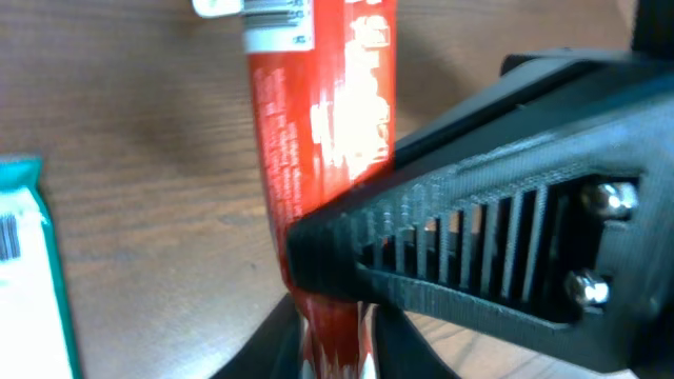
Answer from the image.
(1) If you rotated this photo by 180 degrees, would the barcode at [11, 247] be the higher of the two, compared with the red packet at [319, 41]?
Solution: yes
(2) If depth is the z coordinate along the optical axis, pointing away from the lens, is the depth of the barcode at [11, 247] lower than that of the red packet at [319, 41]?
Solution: no
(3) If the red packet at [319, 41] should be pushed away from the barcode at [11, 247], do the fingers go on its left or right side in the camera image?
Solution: left
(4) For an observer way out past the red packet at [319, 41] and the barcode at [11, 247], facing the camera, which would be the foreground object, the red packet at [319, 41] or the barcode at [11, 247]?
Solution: the barcode
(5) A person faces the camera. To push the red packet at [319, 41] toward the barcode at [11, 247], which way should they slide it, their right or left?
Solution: right
